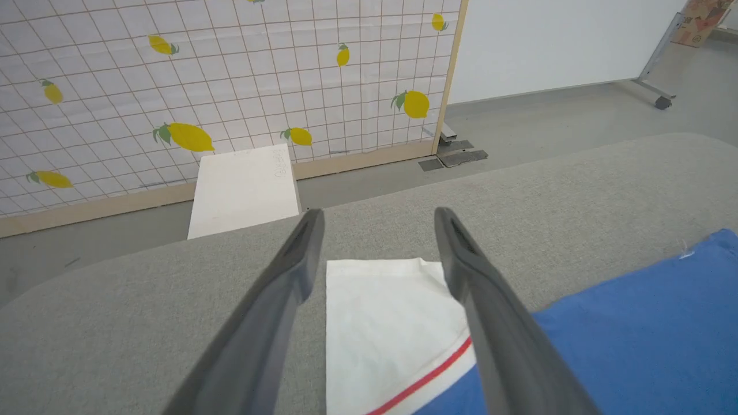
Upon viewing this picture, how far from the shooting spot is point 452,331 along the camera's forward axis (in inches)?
8.81

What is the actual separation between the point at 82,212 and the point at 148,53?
48.2cm

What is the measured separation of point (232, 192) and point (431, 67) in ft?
1.83

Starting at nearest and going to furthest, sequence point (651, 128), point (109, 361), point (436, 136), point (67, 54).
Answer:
1. point (109, 361)
2. point (67, 54)
3. point (436, 136)
4. point (651, 128)

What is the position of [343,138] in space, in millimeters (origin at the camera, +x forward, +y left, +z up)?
(779, 65, 162)

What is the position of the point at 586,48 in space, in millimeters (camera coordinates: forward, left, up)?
(1020, -814, 555)

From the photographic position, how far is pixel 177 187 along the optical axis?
735 millimetres

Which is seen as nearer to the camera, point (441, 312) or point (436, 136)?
point (441, 312)

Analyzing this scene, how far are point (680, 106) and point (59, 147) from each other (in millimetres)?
2118

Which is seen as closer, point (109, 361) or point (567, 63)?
point (109, 361)

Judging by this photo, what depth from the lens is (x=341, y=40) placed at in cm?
59.8

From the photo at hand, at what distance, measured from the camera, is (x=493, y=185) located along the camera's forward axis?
0.35m

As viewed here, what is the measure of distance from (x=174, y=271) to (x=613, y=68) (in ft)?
5.23

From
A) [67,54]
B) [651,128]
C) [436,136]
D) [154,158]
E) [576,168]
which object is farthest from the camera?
[651,128]

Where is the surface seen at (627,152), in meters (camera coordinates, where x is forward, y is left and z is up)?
(0.411, -0.389, 0.068)

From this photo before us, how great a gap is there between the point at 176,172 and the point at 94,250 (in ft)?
0.89

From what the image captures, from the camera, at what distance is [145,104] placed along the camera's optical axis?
57.5 centimetres

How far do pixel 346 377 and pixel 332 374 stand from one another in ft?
0.03

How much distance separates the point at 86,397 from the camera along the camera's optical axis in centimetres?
19.5

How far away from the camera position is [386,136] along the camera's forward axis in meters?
0.81

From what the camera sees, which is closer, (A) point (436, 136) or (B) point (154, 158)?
(B) point (154, 158)

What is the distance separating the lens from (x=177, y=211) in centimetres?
75.2

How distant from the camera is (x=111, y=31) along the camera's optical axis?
0.47 meters
